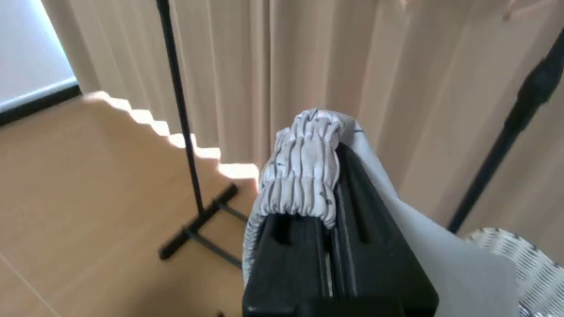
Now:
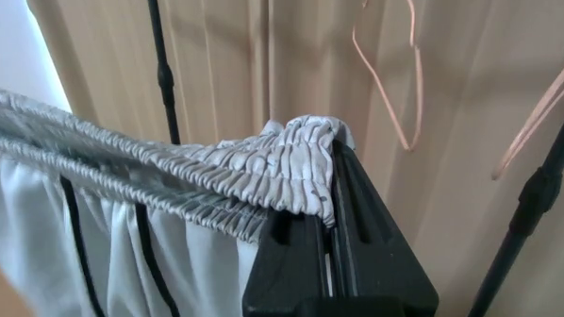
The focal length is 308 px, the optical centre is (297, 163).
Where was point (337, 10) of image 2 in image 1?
out of view
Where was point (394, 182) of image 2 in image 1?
[393, 107]
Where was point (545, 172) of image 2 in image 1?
[549, 61]
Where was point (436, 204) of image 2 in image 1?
[433, 129]
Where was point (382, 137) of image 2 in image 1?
[384, 58]
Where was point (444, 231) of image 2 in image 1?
[439, 157]
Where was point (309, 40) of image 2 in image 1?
out of view
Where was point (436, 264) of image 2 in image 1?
[428, 190]
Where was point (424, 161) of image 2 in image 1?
[425, 84]
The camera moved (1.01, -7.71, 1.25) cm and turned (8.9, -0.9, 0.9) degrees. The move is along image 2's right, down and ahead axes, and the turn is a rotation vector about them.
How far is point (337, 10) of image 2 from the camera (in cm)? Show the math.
In image 1: out of view, so can't triangulate
Depth ≈ 65.4 cm
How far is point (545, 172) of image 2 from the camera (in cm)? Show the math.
In image 1: (549, 61)
Lens distortion: small
With the camera's turn undone = (549, 61) rotated by (-8.9, 0.9, -0.9) degrees = (546, 107)
Parallax in y = 107 - 172 = -65 px
Pixels from centre = 107 - 163 = -56 px
Depth = (focal length · move down - pixels from centre · move ahead) / parallax = (308 · (-7.71) - (-56) · 1.25) / (-65) = (-2374.68 - (-70)) / (-65) = -2304.68 / (-65) = 35.5 cm
